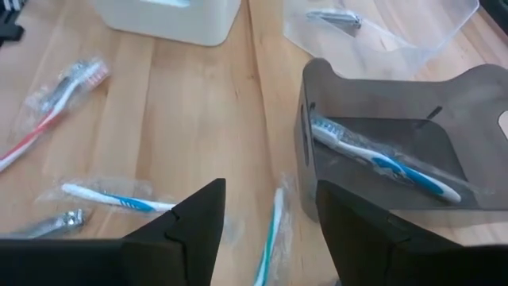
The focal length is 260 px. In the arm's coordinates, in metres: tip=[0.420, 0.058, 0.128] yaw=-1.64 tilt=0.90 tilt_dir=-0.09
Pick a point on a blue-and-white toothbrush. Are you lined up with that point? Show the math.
Blue-and-white toothbrush: at (381, 155)
Where the gripper would land if it went straight down: (260, 245)
Gap right in the picture ≈ 0.123 m
Gap up in the picture ≈ 0.084 m
Picture right, in the arm's axes = (cos(yaw), sin(yaw)) = (cos(-1.64), sin(-1.64)) = (-0.069, -0.998)
Picture up, in the arm's axes = (-sin(yaw), cos(yaw)) = (0.998, -0.069)
Move = gap right × picture right + gap up × picture up = 0.123 × (-0.069, -0.998) + 0.084 × (0.998, -0.069) = (0.075, -0.129) m
New position = tip + move = (0.420, 0.058) + (0.075, -0.129) = (0.495, -0.071) m
Distance to move = √(0.075² + (-0.129)²) = 0.149 m
Lined up (within 0.02 m)? 0.149 ≥ 0.02, so no
